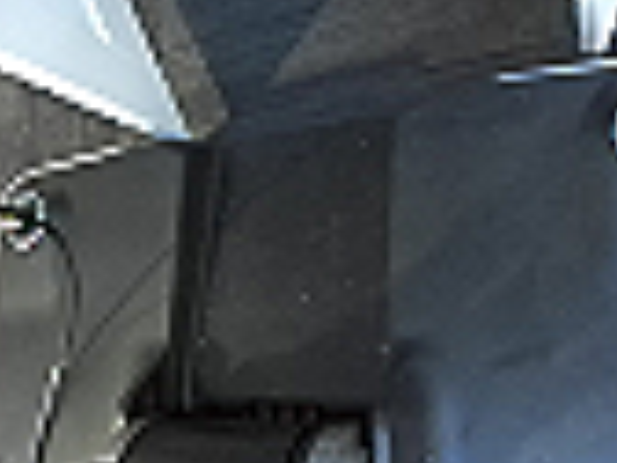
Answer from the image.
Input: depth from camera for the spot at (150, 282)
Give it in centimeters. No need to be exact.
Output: 57
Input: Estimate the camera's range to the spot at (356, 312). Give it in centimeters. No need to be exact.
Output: 51
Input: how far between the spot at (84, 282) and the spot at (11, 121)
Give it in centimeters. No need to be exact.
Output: 58
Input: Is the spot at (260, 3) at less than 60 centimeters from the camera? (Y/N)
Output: N
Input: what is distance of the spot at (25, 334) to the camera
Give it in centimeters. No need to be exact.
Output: 61
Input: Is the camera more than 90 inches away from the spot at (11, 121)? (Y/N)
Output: N
